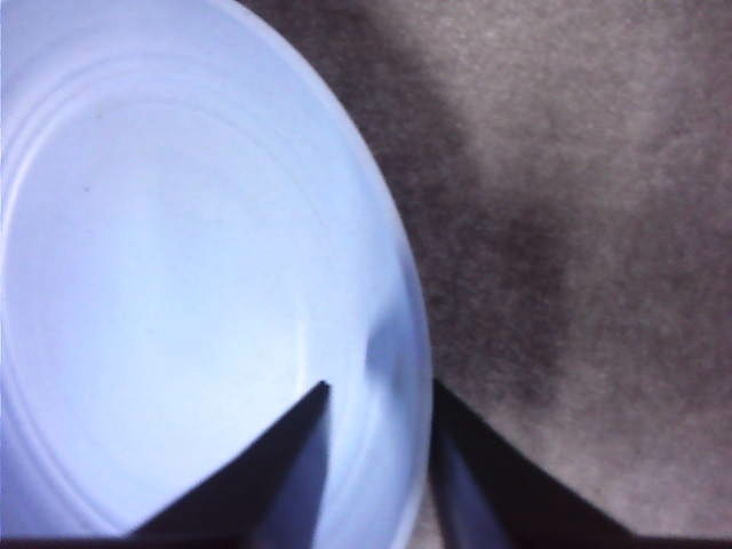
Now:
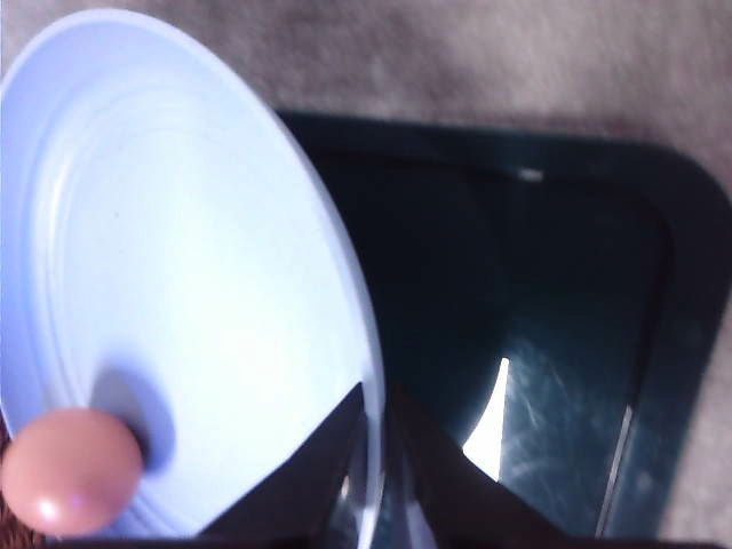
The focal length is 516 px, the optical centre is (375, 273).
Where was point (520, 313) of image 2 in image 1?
out of view
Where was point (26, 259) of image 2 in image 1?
out of view
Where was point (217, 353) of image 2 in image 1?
out of view
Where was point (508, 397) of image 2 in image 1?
out of view
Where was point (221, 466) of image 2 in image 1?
out of view
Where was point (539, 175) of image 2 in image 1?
out of view
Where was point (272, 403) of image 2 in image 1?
out of view
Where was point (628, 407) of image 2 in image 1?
out of view
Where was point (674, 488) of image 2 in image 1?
out of view
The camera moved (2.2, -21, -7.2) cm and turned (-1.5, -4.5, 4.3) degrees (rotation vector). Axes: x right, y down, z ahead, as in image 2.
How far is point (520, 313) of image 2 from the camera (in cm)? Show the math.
Match in image 1: out of view, so can't triangulate
Depth: about 13.1 cm
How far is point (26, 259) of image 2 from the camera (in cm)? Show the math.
Match in image 1: out of view, so can't triangulate
Depth: about 20.5 cm
